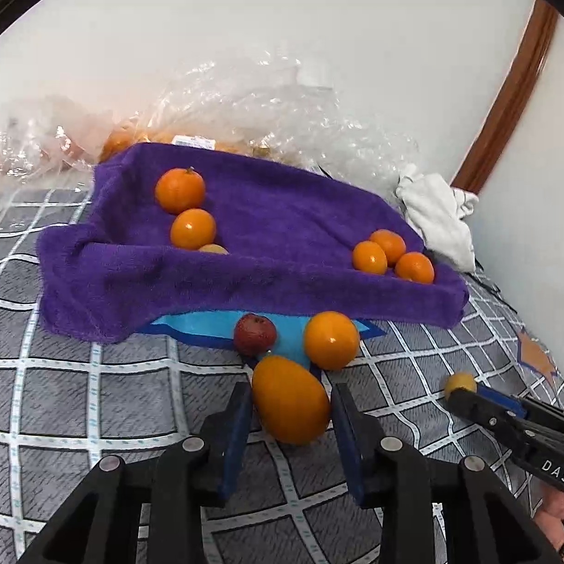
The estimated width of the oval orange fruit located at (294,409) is 4 centimetres.
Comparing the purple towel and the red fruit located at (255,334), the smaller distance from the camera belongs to the red fruit.
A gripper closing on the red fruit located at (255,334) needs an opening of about 2 centimetres.
